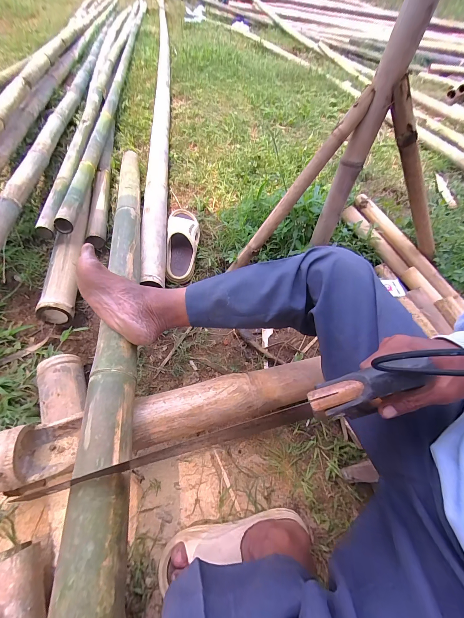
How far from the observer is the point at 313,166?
0.60 m

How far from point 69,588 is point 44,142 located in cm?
124.4

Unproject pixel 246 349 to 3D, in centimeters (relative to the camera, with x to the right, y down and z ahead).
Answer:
(4.0, 11.7, 73.1)

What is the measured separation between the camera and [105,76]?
60.33 inches

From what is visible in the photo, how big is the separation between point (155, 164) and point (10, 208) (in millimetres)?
535

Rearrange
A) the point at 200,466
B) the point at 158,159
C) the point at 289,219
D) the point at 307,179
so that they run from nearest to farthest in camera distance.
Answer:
the point at 200,466, the point at 307,179, the point at 289,219, the point at 158,159

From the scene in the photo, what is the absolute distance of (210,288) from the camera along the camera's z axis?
48.5cm

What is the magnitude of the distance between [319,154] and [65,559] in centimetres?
79.8

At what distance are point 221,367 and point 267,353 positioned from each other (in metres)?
0.14

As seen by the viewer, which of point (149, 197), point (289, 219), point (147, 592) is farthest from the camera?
point (149, 197)

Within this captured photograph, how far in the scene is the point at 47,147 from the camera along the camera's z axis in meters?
0.95

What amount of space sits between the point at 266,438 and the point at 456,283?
0.77 m

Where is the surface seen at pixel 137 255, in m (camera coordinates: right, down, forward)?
(-0.240, -0.136, 0.648)

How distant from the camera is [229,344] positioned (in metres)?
0.74

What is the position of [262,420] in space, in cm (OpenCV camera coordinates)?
(7.5, 26.9, 61.5)

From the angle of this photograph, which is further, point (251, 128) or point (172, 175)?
point (251, 128)

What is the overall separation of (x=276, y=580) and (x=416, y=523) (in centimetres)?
16.5

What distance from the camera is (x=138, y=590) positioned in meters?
0.42

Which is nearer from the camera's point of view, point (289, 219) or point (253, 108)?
point (289, 219)

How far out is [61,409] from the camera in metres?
0.52

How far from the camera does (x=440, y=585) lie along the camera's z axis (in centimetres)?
23.7

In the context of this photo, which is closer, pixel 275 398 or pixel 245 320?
pixel 245 320

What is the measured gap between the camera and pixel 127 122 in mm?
1380
